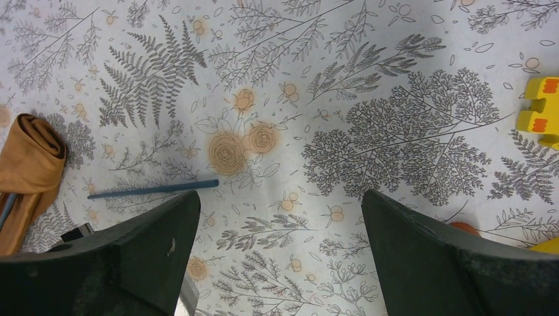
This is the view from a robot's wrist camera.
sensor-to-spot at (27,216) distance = 14.5 inches
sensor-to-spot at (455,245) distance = 3.0 inches
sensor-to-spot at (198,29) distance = 10.5 inches
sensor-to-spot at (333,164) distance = 9.9 inches
